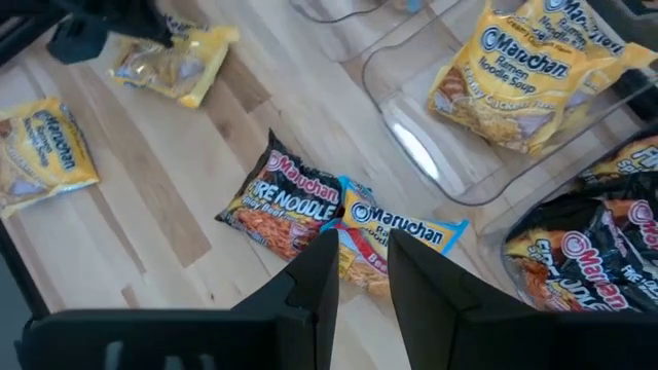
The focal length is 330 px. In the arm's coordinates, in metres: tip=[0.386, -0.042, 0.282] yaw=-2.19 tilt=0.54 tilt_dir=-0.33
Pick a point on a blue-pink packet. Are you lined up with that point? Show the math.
Blue-pink packet: pixel (362, 245)
Where the gripper would land: (385, 242)
Error right in the image ≈ -0.021 m
Error up in the image ≈ -0.003 m
Image right, in the arm's axes = (cos(yaw), sin(yaw)) = (cos(-2.19), sin(-2.19)) = (-0.580, -0.814)
Image up, in the arm's axes = (-sin(yaw), cos(yaw)) = (0.814, -0.580)
Move = error right * image right + error up * image up = -0.021 * (-0.580, -0.814) + (-0.003) * (0.814, -0.580) = (0.010, 0.019) m
New position = tip + move = (0.386, -0.042) + (0.010, 0.019) = (0.396, -0.023) m
Length of the move = sqrt(0.010^2 + 0.019^2) = 0.021 m
Lined up (within 0.02 m)? 0.021 >= 0.02, so no
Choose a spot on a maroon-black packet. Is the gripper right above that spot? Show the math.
Maroon-black packet: pixel (283, 200)
Where the gripper would land: (385, 242)
Error right in the image ≈ -0.105 m
Error up in the image ≈ 0.043 m
Image right, in the arm's axes = (cos(yaw), sin(yaw)) = (cos(-2.19), sin(-2.19)) = (-0.580, -0.814)
Image up, in the arm's axes = (-sin(yaw), cos(yaw)) = (0.814, -0.580)
Move = error right * image right + error up * image up = -0.105 * (-0.580, -0.814) + 0.043 * (0.814, -0.580) = (0.096, 0.061) m
New position = tip + move = (0.386, -0.042) + (0.096, 0.061) = (0.482, 0.019) m
Length of the move = sqrt(0.096^2 + 0.061^2) = 0.114 m
Lined up (within 0.02 m)? 0.114 >= 0.02, so no
